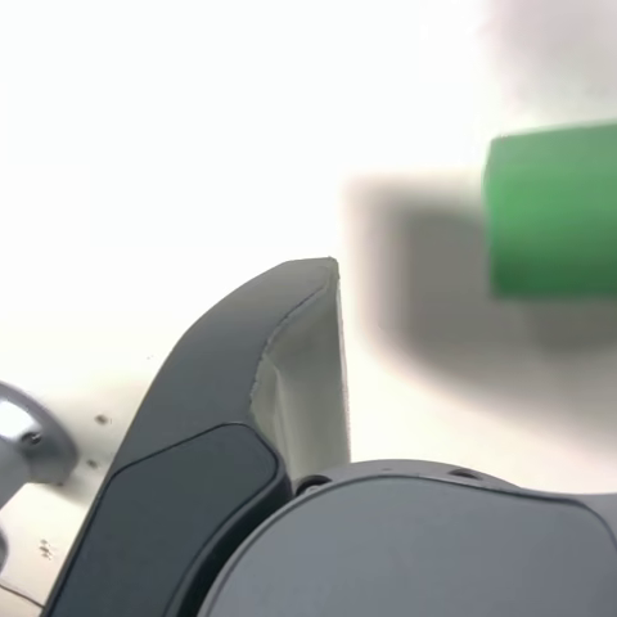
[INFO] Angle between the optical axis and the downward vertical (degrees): 40
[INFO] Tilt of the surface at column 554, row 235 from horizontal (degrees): 5
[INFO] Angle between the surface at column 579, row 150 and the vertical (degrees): 6
